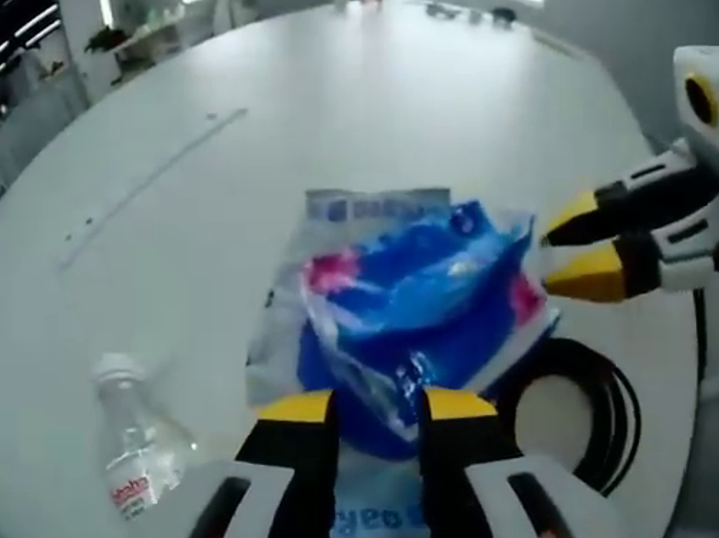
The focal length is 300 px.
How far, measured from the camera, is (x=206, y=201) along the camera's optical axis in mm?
235

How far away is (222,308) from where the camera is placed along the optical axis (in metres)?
0.181

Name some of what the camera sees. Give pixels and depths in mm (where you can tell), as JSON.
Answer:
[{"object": "black coiled cable", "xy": [592, 402]}, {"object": "crinkly blue-and-pink plastic pack", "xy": [420, 302], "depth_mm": 140}, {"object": "clear plastic bottle", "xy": [132, 445]}]

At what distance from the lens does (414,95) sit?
34.4 cm

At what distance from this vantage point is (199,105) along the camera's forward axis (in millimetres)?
351

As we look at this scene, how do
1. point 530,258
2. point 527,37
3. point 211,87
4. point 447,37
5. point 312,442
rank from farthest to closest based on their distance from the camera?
point 527,37
point 447,37
point 211,87
point 530,258
point 312,442

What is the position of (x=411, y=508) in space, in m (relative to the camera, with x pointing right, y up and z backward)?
(0.023, -0.112, -0.108)

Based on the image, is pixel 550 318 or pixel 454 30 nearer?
pixel 550 318

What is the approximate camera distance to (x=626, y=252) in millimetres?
106

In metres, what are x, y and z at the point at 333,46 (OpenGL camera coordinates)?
(-0.056, 0.439, -0.483)

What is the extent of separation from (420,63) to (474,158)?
0.951 ft

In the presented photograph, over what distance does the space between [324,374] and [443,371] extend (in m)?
0.057

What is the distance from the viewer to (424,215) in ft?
0.637

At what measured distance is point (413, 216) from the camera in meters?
0.196

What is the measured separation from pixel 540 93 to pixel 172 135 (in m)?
0.578

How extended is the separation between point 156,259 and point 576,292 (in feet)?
0.922

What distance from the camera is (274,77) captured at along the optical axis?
1.271 ft

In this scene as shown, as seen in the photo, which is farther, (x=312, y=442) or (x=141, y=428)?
(x=141, y=428)
